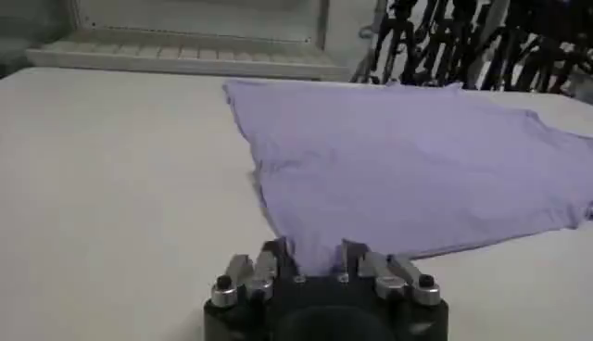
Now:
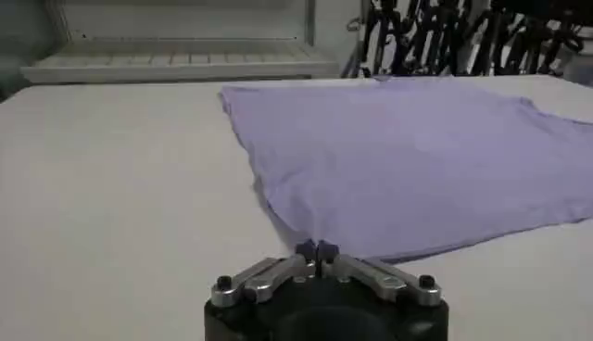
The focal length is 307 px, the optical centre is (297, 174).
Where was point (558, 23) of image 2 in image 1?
[571, 45]
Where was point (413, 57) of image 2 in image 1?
[424, 69]
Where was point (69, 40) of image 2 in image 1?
[78, 27]
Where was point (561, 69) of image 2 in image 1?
[573, 90]
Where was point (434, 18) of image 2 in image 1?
[447, 30]
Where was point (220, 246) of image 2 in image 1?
[209, 238]
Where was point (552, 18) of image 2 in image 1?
[566, 40]
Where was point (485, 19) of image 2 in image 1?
[499, 36]
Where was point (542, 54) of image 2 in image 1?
[554, 74]
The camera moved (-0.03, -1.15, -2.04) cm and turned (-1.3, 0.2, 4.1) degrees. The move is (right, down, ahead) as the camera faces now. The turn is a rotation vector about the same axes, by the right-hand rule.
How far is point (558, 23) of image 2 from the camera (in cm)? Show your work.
Same point in image 1: (571, 45)
Lens distortion: small
With the camera's turn undone = (571, 45) rotated by (1.3, -0.2, -4.1) degrees = (562, 18)
Disparity in y = 18 - 23 = -5 px, too small to triangulate
Depth by eye ~ 137.4 cm
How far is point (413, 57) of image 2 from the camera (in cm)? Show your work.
Same point in image 1: (424, 69)
Lens distortion: small
With the camera's turn undone = (424, 69) rotated by (1.3, -0.2, -4.1) degrees = (416, 52)
Disparity in y = 52 - 57 = -5 px, too small to triangulate
Depth by eye ~ 124.3 cm
